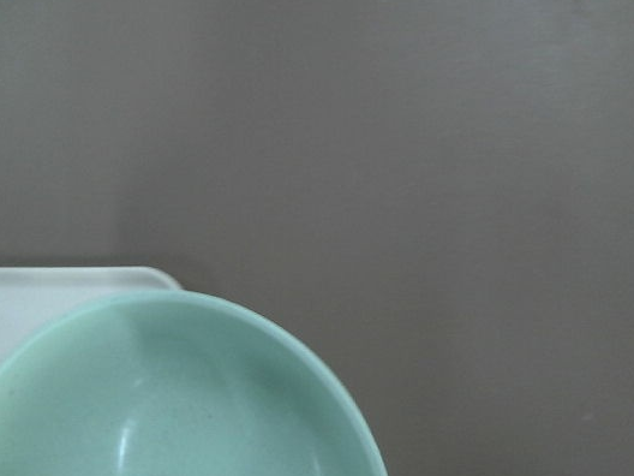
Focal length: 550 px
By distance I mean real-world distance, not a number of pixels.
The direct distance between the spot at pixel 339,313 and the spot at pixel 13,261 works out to 9 inches.
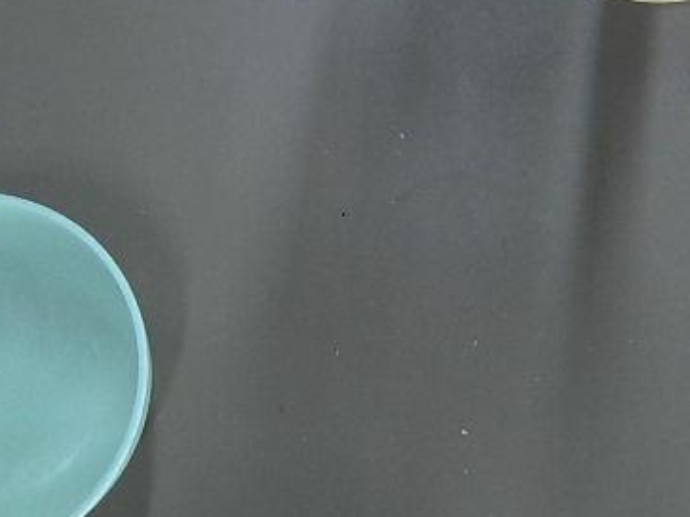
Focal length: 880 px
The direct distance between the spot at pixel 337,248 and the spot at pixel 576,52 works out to 6 inches.
